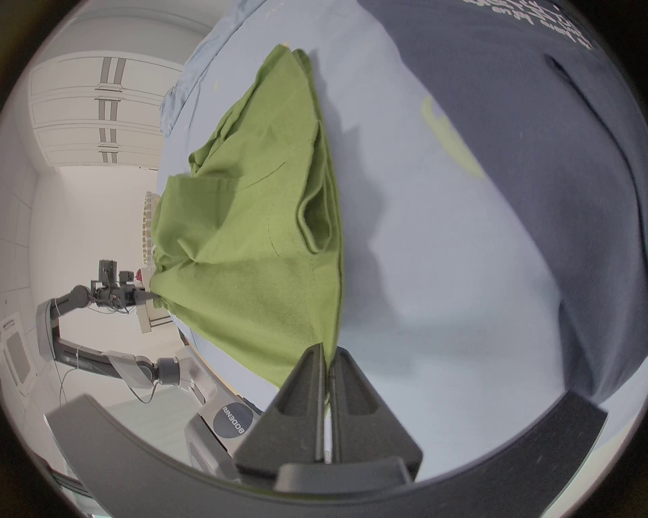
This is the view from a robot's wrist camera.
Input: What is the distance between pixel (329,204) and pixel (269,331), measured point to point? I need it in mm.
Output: 98
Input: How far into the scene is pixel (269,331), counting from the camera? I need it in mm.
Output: 122
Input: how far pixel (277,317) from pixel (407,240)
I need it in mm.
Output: 96
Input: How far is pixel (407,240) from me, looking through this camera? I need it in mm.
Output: 76
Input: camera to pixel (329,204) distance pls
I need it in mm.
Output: 93
